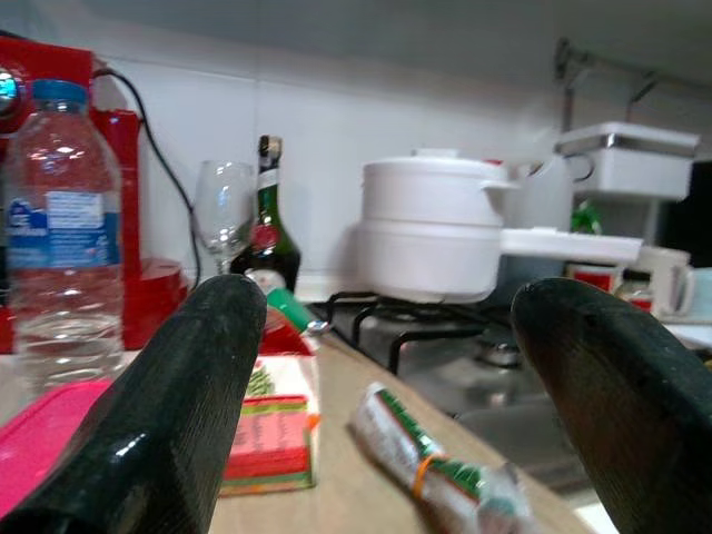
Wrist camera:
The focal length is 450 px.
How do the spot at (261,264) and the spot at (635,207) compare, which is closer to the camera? The spot at (261,264)
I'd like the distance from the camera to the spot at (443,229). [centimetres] About 51.8 cm
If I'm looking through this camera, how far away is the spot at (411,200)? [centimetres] About 52.5 cm
